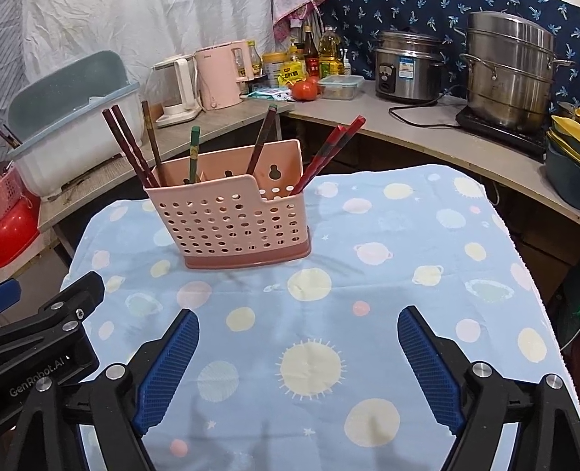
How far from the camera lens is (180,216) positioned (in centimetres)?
33.1

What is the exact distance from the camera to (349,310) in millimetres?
312

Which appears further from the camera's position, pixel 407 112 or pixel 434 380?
pixel 407 112

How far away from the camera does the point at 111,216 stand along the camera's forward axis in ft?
1.633

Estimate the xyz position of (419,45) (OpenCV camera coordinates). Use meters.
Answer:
(0.418, -0.623, 0.711)

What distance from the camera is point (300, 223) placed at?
13.98 inches

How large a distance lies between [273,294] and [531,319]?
329 millimetres

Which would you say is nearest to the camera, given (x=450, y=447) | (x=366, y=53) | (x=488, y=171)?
(x=450, y=447)

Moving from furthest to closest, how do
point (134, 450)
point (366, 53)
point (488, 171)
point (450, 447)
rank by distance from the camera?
point (366, 53), point (488, 171), point (450, 447), point (134, 450)

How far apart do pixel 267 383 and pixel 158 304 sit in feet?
0.612

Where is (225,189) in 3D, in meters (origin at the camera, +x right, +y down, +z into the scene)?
(-0.070, -0.049, 0.301)

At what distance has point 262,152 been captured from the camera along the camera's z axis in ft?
1.113

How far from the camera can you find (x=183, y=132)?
2.437 feet

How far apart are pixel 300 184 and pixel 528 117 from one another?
0.716m

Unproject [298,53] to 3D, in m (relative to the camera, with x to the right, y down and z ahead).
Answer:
(0.028, -0.732, 0.980)

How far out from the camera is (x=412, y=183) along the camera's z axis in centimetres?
47.0

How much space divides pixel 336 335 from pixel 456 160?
0.487 m

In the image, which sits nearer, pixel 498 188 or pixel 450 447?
pixel 450 447

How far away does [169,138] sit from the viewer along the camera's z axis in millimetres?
724

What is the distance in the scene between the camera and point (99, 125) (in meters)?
0.565

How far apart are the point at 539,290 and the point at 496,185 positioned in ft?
1.247

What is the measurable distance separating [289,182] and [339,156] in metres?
0.652

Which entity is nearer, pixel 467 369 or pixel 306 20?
pixel 467 369
